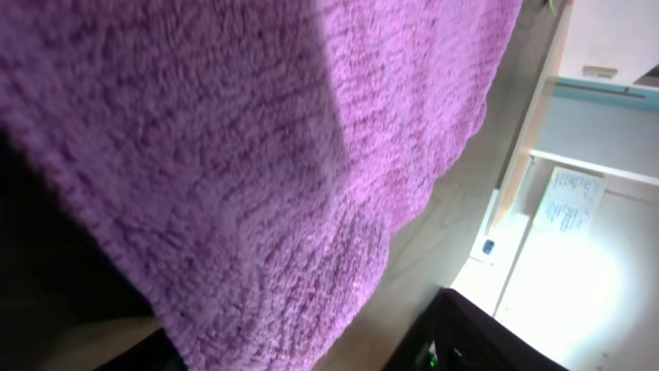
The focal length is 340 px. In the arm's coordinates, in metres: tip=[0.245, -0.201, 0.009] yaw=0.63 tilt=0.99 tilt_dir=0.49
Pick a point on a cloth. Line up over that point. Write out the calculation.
Cloth: at (241, 130)
Where the gripper would land: (290, 282)
Gap right in the image ≈ -0.005 m
Gap up in the image ≈ 0.049 m
Image right, in the arm's axes = (cos(yaw), sin(yaw)) = (cos(0.63), sin(0.63)) = (0.808, 0.589)
Image up, in the arm's axes = (-sin(yaw), cos(yaw)) = (-0.589, 0.808)
Move = gap right × image right + gap up × image up = -0.005 × (0.808, 0.589) + 0.049 × (-0.589, 0.808) = (-0.033, 0.037) m
Target = tip + move = (0.245, -0.201) + (-0.033, 0.037) = (0.212, -0.164) m
Length of the move = √((-0.033)² + 0.037²) = 0.050 m
Lined up before the move (within 0.02 m)? 0.050 ≥ 0.02, so no
